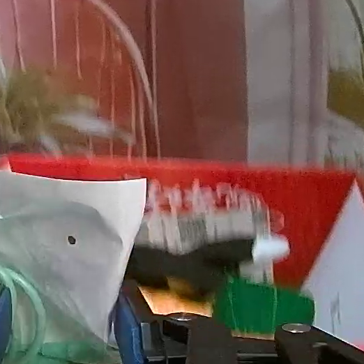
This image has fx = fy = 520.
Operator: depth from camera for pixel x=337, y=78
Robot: It's about 585 millimetres away.
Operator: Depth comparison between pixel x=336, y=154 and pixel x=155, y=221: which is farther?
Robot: Pixel x=336, y=154 sits farther back.
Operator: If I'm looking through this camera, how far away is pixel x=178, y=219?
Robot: The camera is 446 millimetres from pixel x=178, y=219.
